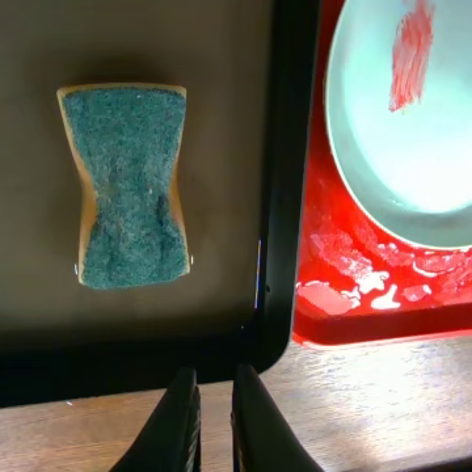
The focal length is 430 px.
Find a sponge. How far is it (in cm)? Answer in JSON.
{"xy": [125, 184], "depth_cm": 18.7}
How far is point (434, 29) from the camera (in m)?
0.223
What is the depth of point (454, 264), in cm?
27.7
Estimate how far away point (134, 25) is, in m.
0.193
